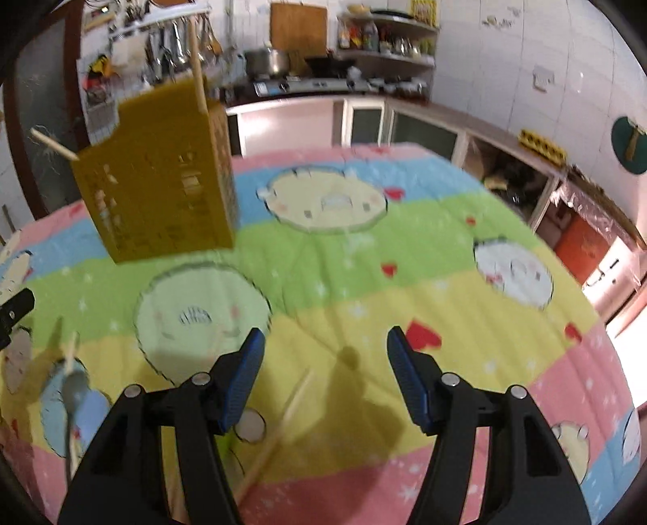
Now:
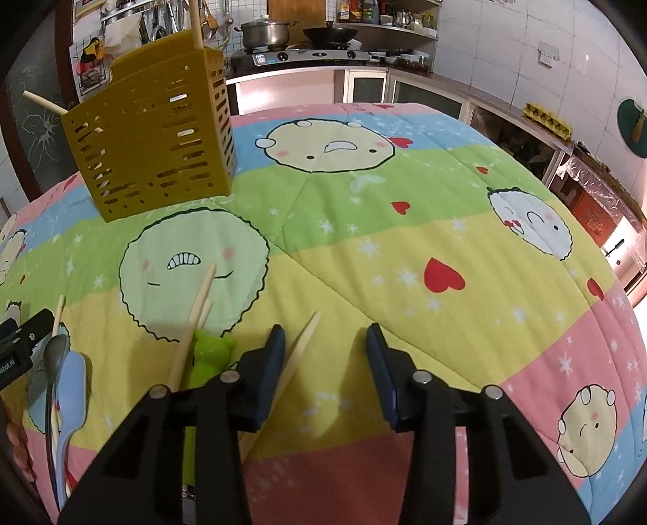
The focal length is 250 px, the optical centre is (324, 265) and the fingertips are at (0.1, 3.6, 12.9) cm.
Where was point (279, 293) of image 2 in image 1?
[279, 350]
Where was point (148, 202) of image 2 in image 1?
[156, 250]
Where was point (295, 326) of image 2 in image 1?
[292, 379]
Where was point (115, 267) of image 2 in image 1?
[130, 314]
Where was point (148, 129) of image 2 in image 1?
[155, 184]
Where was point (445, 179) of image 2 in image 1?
[433, 236]
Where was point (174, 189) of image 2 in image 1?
[181, 241]
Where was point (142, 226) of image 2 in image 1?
[152, 275]
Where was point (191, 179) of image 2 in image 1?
[197, 233]
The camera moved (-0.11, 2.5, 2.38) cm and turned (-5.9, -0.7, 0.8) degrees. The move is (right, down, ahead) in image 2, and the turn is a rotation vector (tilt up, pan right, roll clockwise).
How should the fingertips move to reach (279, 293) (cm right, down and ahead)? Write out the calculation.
Match in image 1: (279, 350)
Lens distortion: too large to triangulate
Estimated depth ≈ 13.8 cm
Right of the camera = (x - centre x) × depth / focal length = (279 - 324) × 13.8 / 250 = -2.5 cm
Down from the camera = (y - centre y) × depth / focal length = (293 - 265) × 13.8 / 250 = 1.5 cm
From the fingertips = (right, down, depth) - fingertips = (-2.5, 1.5, 13.8) - (0.1, 3.6, 12.9) = (-2.6, -2.1, 0.9) cm
Between the fingers? maybe
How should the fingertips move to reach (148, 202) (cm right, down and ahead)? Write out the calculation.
Match in image 1: (156, 250)
Lens distortion: too large to triangulate
Estimated depth ≈ 18.5 cm
Right of the camera ≈ -16.5 cm
Down from the camera ≈ -5.8 cm
From the fingertips = (right, down, depth) - fingertips = (-16.5, -5.8, 18.5) - (0.1, 3.6, 12.9) = (-16.6, -9.4, 5.6) cm
Between the fingers? no
